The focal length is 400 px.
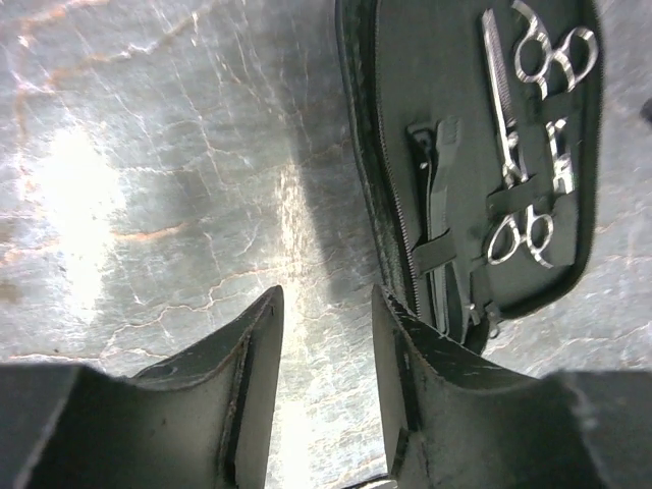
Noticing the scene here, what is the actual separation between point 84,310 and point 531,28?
0.274 meters

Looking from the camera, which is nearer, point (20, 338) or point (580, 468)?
point (580, 468)

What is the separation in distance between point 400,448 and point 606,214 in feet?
0.962

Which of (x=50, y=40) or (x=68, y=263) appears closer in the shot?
(x=50, y=40)

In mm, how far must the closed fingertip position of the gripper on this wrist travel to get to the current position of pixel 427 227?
71

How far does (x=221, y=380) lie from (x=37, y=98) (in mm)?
150

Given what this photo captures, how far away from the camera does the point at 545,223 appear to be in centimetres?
26.4

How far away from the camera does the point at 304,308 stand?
8.64 inches

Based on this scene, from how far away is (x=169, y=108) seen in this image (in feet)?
0.562

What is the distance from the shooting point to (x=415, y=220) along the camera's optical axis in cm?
19.6

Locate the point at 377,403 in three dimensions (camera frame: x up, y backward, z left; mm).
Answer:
(-102, -257, -29)

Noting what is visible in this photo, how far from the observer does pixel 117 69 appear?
0.527ft

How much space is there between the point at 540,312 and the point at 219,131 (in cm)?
25.7

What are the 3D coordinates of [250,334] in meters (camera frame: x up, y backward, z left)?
(-0.022, -0.098, 0.020)

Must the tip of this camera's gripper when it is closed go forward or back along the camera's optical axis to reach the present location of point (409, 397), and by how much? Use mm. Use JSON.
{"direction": "back", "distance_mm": 72}

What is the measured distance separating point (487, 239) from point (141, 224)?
19.9cm

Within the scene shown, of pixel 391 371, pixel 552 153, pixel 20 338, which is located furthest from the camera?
pixel 552 153

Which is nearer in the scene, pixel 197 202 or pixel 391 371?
pixel 391 371

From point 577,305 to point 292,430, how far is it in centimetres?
23.7

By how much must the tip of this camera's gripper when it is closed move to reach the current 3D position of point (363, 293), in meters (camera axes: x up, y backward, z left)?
(-0.009, -0.083, -0.020)

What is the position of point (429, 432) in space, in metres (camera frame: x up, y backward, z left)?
(-0.030, -0.063, -0.016)

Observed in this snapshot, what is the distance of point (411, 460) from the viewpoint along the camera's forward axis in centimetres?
7.8

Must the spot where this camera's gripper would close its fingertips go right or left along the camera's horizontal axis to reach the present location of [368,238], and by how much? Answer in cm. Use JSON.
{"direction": "right", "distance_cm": 2.2}

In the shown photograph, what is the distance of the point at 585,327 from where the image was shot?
1.055 ft

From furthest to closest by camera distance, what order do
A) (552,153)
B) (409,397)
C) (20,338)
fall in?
(552,153)
(20,338)
(409,397)

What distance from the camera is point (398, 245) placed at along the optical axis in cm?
17.5

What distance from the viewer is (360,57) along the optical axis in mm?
162
